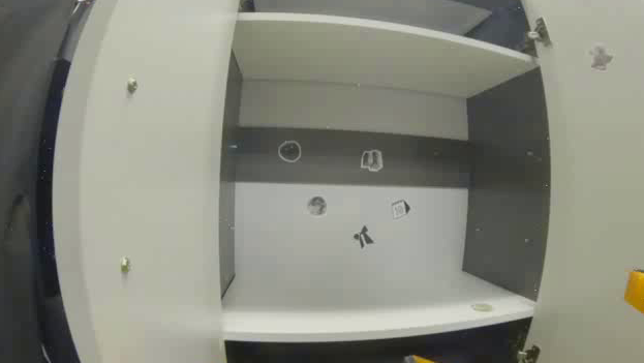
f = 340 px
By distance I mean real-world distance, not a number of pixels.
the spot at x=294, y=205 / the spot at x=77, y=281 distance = 44 centimetres
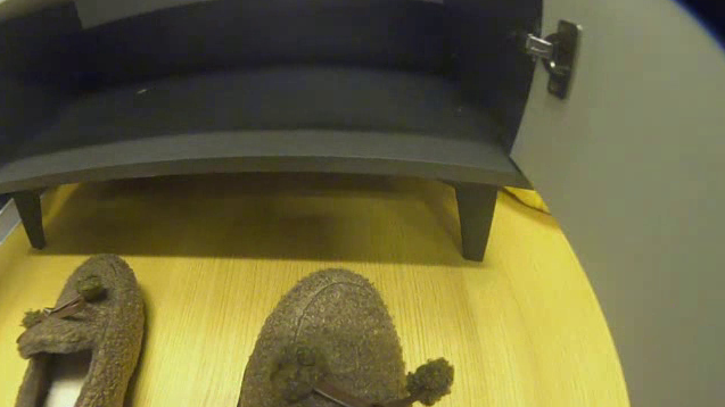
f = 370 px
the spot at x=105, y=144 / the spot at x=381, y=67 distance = 34 centimetres
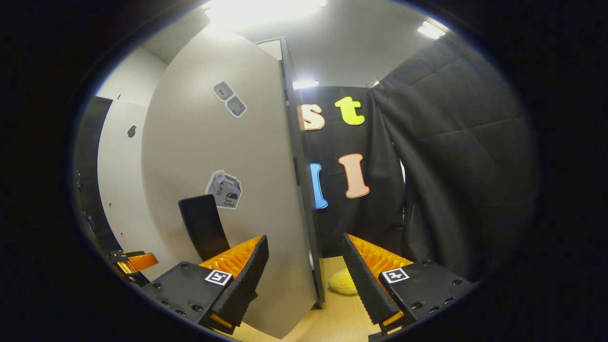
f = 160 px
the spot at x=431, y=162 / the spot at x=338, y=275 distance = 76 centimetres
